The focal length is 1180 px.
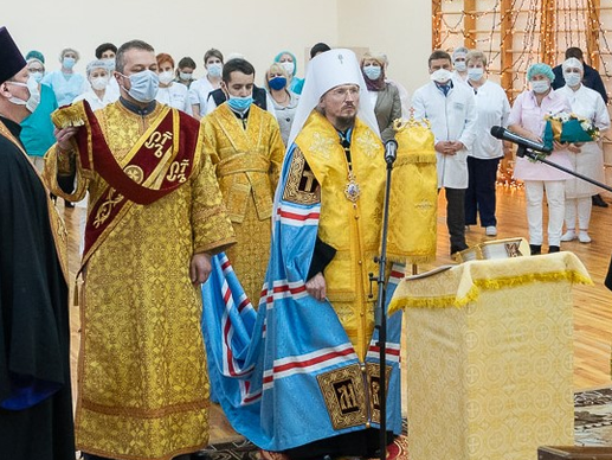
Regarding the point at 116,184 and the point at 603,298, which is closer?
the point at 116,184

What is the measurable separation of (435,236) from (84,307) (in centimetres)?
159

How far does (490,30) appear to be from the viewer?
1644 centimetres

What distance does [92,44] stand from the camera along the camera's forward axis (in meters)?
18.5

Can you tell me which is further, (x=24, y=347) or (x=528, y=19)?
(x=528, y=19)

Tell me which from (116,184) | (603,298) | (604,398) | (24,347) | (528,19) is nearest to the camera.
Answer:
(24,347)

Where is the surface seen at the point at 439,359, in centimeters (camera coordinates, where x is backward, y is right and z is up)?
(-412, 47, -45)

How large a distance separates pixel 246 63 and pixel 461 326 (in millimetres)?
3370

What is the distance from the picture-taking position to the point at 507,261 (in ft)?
13.1

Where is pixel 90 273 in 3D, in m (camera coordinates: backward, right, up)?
(-5.11, -0.94, -0.19)

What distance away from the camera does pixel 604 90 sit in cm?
1270

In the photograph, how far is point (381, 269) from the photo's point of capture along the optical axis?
3.96 metres

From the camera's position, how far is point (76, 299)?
527 centimetres

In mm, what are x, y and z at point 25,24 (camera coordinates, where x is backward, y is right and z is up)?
(-18088, -4330, 3170)

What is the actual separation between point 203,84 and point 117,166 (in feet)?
29.0

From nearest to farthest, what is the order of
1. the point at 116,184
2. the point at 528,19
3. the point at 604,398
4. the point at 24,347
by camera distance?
the point at 24,347
the point at 116,184
the point at 604,398
the point at 528,19

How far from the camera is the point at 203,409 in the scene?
5.24m

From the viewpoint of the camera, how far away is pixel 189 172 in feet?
16.7

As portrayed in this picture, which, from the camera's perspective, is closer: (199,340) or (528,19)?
(199,340)

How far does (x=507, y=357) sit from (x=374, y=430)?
60.6 inches

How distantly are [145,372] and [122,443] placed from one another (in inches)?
13.1

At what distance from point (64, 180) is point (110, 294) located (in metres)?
0.53

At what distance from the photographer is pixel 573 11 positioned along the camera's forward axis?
14533mm
